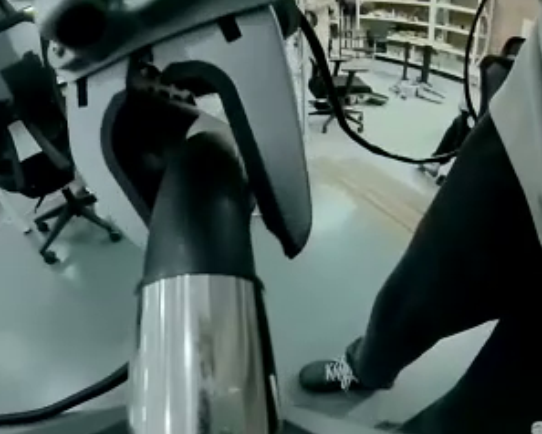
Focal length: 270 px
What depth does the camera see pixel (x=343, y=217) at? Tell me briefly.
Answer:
The depth is 138.0 cm.
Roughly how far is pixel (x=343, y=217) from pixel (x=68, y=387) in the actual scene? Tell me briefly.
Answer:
About 138.6 cm apart.
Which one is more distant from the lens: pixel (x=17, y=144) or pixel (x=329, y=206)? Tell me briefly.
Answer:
It would be pixel (x=329, y=206).
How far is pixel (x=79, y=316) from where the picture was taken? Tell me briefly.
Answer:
I'd say 90.1 cm.
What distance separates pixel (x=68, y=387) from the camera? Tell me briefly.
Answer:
About 66.1 cm from the camera.
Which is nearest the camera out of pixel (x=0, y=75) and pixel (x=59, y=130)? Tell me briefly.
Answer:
It looks like pixel (x=0, y=75) is nearer.
